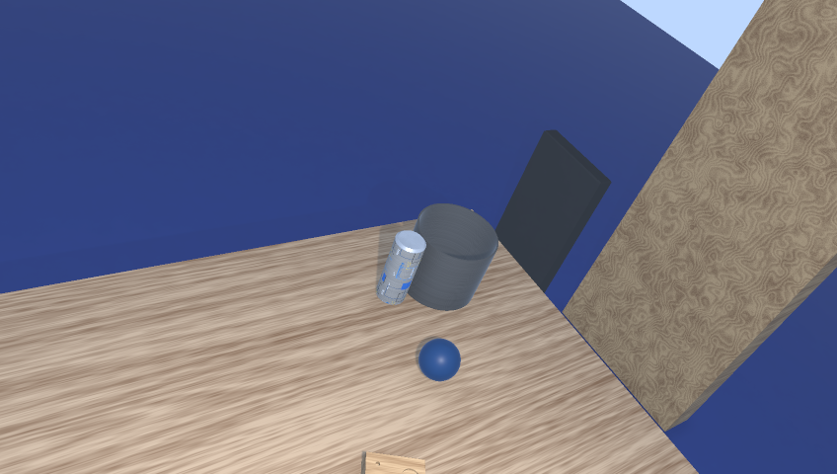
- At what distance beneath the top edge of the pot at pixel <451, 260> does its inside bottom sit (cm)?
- 12 cm
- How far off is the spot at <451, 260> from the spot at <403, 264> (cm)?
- 8 cm
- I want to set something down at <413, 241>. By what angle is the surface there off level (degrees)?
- 0°
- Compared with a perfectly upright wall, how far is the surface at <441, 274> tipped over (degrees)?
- 1°
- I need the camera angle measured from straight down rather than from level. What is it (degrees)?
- 51°
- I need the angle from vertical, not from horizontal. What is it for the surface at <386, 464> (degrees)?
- 90°
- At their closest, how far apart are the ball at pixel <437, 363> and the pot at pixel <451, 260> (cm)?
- 11 cm
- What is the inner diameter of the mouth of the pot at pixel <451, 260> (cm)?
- 14 cm
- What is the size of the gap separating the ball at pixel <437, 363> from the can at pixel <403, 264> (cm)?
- 11 cm
